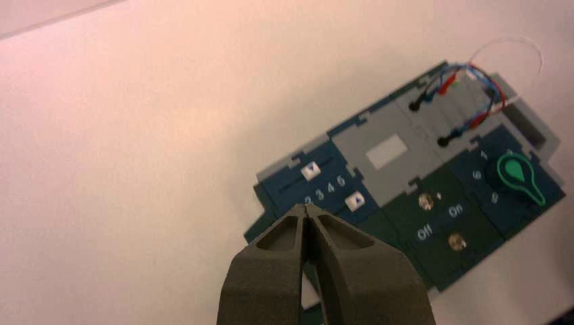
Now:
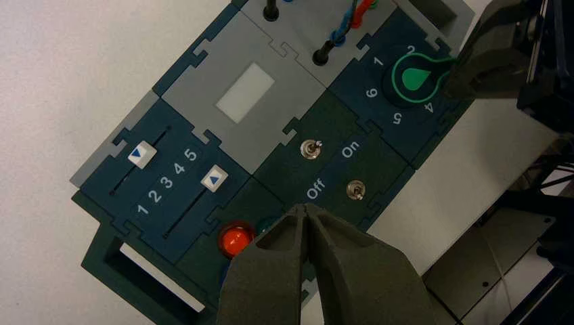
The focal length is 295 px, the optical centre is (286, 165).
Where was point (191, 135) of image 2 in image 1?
[344, 168]
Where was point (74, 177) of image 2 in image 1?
[260, 173]
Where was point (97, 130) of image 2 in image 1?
[255, 153]
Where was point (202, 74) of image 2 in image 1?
[361, 131]
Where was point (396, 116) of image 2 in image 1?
[494, 196]
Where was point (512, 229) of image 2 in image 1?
out of view
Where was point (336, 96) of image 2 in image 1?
[450, 170]
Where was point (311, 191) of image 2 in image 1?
[421, 233]
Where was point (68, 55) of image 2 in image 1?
[254, 101]
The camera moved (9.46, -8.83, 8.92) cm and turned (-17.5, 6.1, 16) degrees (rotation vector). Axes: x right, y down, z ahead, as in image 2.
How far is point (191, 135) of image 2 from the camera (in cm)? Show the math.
In image 1: (344, 168)
Lens distortion: small
Corrected for the turn = (344, 168) rotated by (17.5, -6.1, -16) degrees = (300, 64)
Parallax in x = 300 - 191 = 109 px
Pixels from centre = 300 - 286 = 14 px
Depth = (focal length · move right - pixels from centre · move ahead) / parallax = (295 · 9.46 - 14 · 8.92) / 109 = (2790.7 - 124.88) / 109 = 2665.82 / 109 = 24.5 cm
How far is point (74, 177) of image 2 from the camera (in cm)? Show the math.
In image 1: (260, 173)
Lens distortion: small
Corrected for the turn = (260, 173) rotated by (17.5, -6.1, -16) degrees = (217, 93)
Parallax in x = 217 - 74 = 143 px
Pixels from centre = 217 - 286 = -69 px
Depth = (focal length · move right - pixels from centre · move ahead) / parallax = (295 · 9.46 - (-69) · 8.92) / 143 = (2790.7 - (-615.48)) / 143 = 3406.18 / 143 = 23.8 cm
